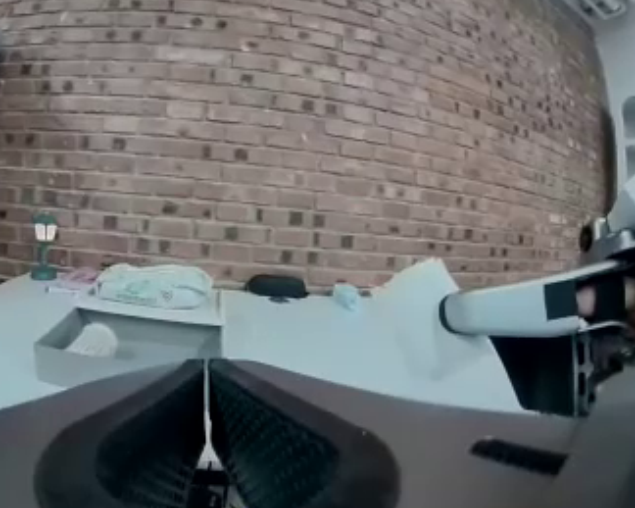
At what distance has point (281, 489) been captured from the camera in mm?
75

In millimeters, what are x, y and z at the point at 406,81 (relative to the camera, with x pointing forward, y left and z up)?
(1006, -353, 595)

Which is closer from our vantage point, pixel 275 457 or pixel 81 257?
pixel 275 457

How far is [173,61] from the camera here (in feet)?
2.24

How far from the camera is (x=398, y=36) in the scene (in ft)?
3.20

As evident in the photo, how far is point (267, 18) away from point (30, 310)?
105.2 centimetres

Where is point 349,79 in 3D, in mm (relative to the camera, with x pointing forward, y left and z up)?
(915, -137, 561)

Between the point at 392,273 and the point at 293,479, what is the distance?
41.04 inches

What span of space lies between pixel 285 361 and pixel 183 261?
46.6 cm

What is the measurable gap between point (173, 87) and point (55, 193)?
0.48 meters

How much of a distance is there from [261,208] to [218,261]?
0.665 ft

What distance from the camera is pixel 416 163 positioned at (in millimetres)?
1059

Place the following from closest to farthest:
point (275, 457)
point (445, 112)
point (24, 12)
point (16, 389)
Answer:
point (275, 457)
point (16, 389)
point (24, 12)
point (445, 112)

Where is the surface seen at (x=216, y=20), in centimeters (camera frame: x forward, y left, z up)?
(71.2, 25.6, 72.0)

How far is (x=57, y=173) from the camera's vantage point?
59.4 centimetres

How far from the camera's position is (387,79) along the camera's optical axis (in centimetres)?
97.2

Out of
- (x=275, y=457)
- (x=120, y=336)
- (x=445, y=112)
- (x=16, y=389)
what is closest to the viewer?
(x=275, y=457)

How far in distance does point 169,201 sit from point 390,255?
748mm

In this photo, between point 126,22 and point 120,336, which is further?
point 126,22

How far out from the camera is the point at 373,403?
0.09 m

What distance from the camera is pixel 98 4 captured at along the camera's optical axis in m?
0.55

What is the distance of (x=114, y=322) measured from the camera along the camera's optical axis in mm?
380

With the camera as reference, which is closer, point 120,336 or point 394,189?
point 120,336
